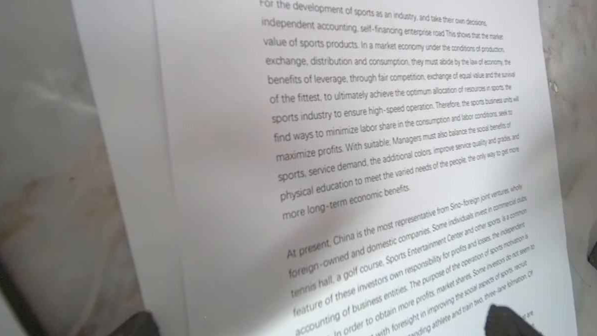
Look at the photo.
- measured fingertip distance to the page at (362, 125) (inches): 2.8
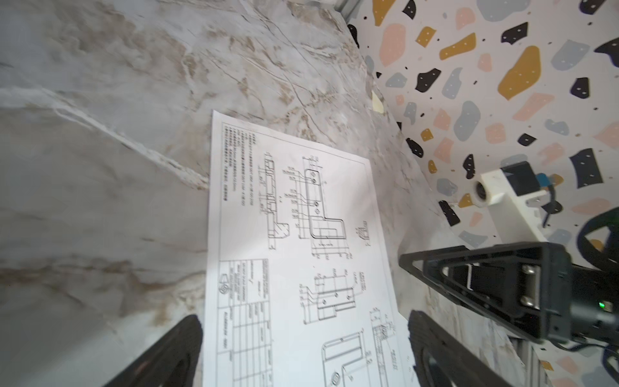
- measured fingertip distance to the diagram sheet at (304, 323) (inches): 3.9
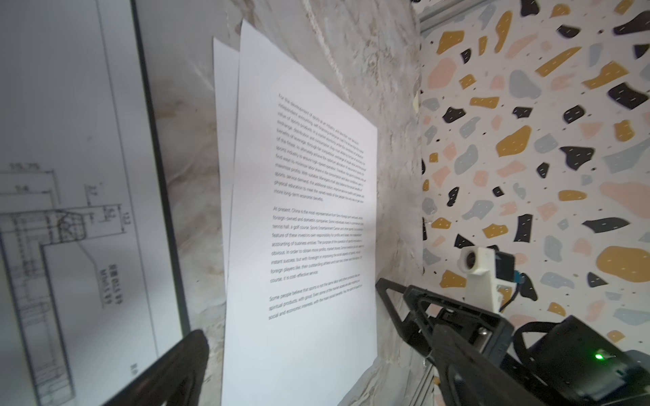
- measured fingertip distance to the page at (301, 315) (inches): 4.2
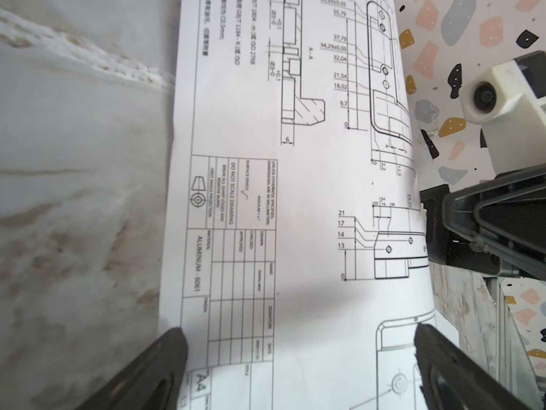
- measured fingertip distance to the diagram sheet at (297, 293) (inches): 1.1
